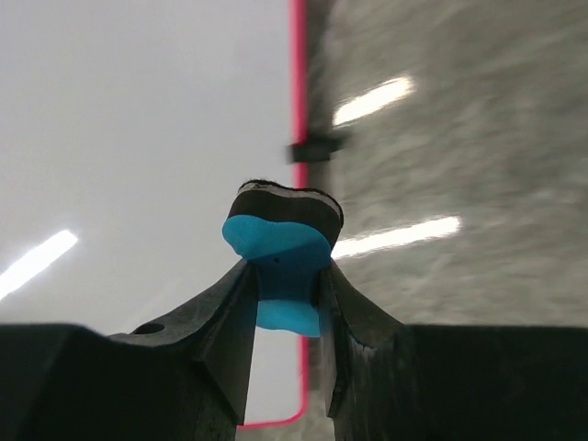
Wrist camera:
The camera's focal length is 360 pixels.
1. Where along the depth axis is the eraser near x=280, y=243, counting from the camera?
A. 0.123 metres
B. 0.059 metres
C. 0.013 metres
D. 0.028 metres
A
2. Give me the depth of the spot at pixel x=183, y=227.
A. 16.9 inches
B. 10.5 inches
B
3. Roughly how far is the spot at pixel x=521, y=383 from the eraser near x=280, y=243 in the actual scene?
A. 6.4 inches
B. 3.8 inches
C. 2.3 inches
B
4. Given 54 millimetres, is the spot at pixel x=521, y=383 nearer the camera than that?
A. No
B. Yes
B
